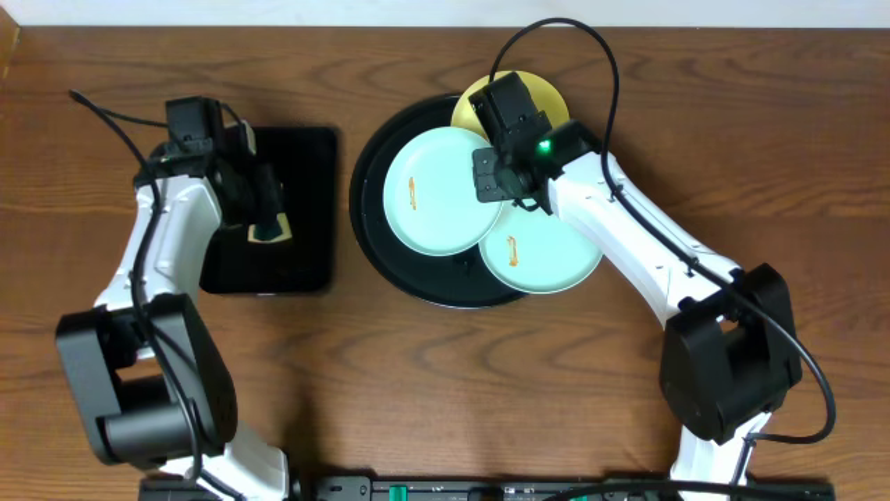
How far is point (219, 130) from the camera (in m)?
0.71
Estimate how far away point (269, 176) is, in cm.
79.3
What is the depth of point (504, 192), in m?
0.78
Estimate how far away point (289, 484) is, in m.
0.69
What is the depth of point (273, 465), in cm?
66.6
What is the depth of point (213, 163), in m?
0.63
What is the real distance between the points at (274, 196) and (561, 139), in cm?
37.7
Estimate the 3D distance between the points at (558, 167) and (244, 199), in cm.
38.0
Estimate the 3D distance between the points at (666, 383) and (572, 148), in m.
0.23
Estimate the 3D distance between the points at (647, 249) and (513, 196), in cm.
29.0
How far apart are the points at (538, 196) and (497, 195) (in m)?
0.16
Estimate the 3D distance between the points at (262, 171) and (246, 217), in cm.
6.1
